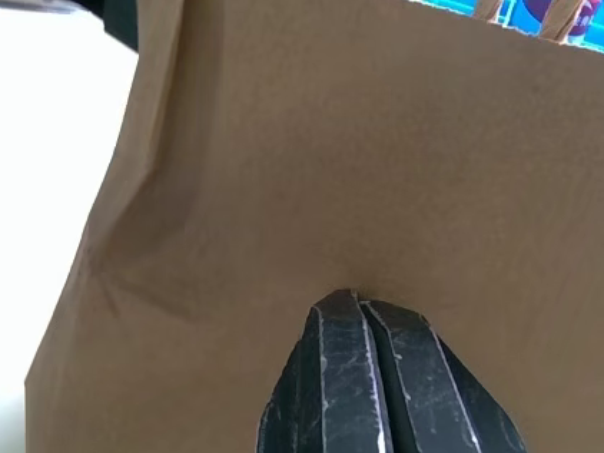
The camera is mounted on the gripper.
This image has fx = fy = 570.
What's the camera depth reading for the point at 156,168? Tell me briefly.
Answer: About 3.9 in.
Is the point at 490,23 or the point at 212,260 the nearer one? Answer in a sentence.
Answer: Pretty sure it's the point at 490,23.
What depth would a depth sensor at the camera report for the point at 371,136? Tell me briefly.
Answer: Roughly 3.5 in from the viewpoint.
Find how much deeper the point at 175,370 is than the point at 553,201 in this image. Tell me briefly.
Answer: Something like 1.0 in.
